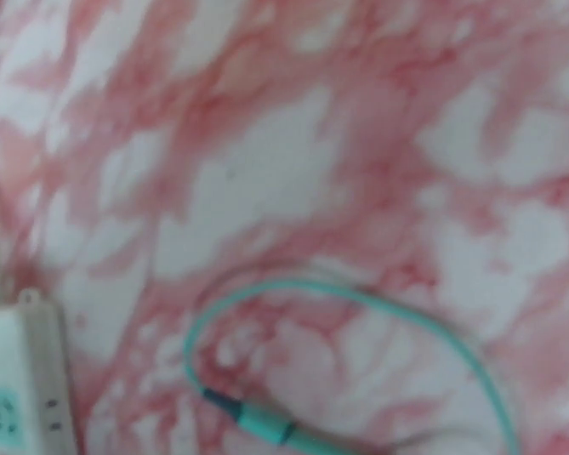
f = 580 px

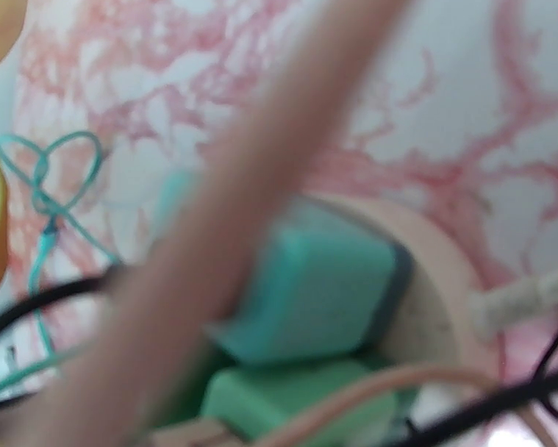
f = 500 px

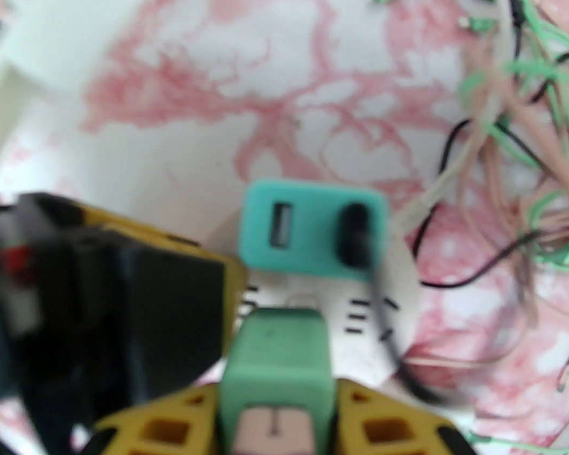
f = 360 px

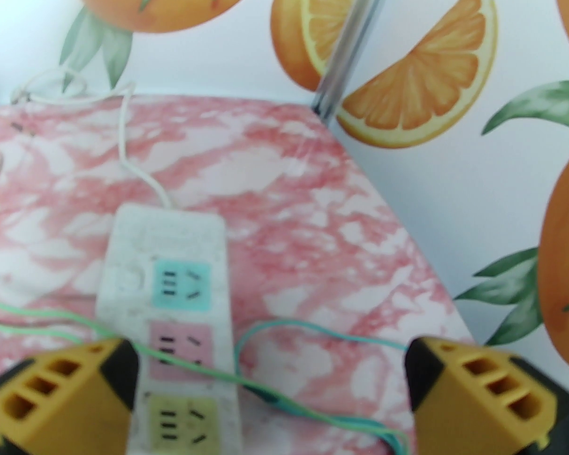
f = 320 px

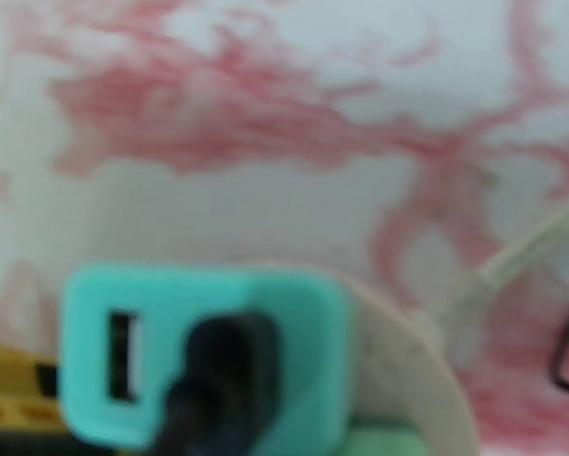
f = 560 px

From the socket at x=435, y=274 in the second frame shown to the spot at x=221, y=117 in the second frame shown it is 0.121 m.
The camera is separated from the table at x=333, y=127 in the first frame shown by 0.227 m.
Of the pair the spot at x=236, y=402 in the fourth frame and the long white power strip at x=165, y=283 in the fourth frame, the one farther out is the long white power strip at x=165, y=283 in the fourth frame.
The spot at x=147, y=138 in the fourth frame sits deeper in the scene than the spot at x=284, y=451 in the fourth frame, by 0.146 m.
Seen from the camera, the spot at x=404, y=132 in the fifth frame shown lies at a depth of 0.140 m.
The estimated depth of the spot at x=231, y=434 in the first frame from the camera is 0.245 m.
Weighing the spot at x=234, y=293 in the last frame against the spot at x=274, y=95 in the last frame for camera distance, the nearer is the spot at x=234, y=293 in the last frame.
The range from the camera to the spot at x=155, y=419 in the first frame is 0.263 m.
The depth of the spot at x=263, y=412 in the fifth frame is 0.066 m.
